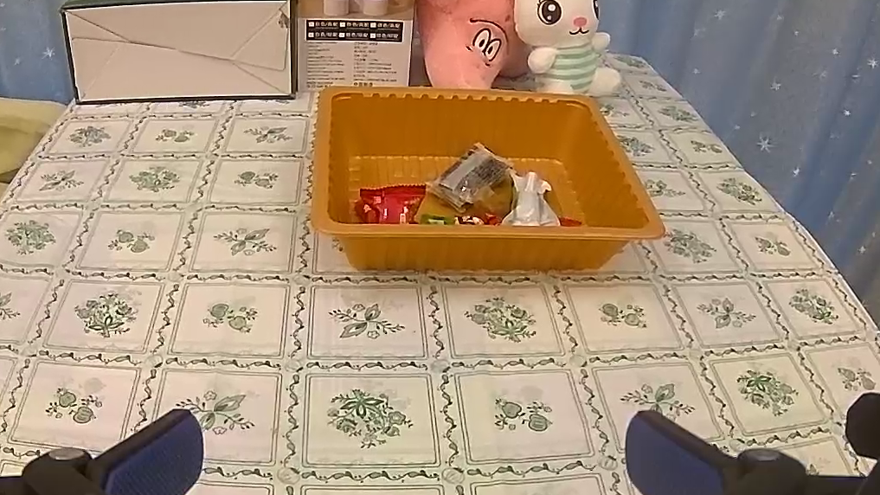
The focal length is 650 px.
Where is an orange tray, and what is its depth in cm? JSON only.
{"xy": [376, 135], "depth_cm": 61.4}
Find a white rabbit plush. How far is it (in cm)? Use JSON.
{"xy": [554, 6], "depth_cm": 67.7}
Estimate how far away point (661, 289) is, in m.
0.519
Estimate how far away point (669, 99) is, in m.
0.802
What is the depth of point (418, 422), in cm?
40.5
